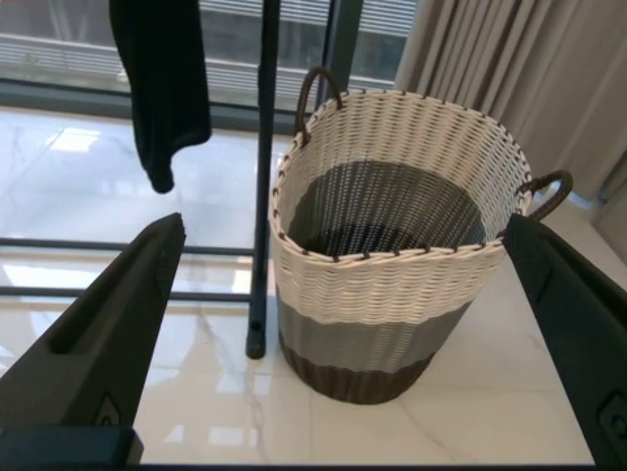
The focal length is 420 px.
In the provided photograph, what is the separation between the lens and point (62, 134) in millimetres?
1338

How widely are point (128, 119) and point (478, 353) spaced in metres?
1.319

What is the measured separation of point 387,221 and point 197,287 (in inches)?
18.34

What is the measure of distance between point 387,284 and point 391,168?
0.433m

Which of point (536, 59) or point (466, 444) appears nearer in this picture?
point (466, 444)

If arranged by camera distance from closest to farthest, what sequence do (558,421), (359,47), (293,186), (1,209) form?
(293,186) → (558,421) → (1,209) → (359,47)

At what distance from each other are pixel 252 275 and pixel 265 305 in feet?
0.291

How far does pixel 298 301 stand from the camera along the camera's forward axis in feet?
1.861

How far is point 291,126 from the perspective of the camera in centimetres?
150.8

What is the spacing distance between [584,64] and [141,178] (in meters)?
1.338

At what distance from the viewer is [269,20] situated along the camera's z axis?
2.078 ft

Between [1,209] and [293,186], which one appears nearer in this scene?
[293,186]

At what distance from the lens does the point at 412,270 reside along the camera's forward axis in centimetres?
50.0

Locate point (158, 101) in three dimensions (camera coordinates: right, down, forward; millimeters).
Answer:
(-246, -213, 663)

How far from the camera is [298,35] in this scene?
4.513 ft

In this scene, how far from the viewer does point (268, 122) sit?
28.88 inches

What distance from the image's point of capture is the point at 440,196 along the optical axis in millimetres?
915

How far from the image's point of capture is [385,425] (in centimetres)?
80.0

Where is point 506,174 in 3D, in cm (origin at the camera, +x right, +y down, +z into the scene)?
(33.9, -10.7, 74.3)

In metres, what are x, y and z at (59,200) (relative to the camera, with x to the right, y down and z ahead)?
(-0.683, -0.093, 1.114)

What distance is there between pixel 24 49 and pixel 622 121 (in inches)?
77.57

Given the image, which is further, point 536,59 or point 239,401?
point 536,59

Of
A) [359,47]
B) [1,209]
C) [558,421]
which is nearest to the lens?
[558,421]
